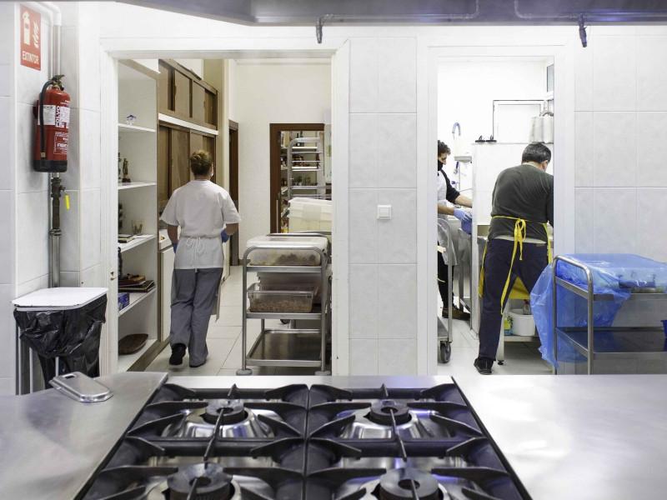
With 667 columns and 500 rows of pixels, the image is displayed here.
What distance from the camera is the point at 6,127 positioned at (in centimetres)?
308

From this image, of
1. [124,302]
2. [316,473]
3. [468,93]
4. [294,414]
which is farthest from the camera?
[468,93]

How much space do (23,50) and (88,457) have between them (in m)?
2.63

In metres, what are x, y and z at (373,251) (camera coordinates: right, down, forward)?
(0.23, 0.01, 3.84)

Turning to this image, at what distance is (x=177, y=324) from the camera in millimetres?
4918

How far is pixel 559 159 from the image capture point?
377 centimetres

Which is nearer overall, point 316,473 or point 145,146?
point 316,473

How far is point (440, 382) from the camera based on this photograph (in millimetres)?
1572

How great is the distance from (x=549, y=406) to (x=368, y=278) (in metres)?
2.45

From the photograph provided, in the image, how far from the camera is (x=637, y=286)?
10.6ft

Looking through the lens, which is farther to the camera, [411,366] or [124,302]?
[124,302]

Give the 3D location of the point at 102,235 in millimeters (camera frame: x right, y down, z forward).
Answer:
(-1358, -86, 3906)

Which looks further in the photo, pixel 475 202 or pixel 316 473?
pixel 475 202

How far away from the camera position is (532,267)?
4.64 m

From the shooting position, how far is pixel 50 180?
3500 mm

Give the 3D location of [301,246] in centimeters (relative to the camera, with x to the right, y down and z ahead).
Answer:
(-21, -2, 438)

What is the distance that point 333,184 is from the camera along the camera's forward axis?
378 centimetres

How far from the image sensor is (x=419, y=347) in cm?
386

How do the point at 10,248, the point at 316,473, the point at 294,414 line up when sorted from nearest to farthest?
the point at 316,473
the point at 294,414
the point at 10,248

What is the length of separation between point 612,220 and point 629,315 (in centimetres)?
56

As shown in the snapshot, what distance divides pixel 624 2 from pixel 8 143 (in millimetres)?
2755

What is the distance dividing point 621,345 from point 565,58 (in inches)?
63.8

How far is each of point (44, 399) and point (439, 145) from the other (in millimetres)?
4842
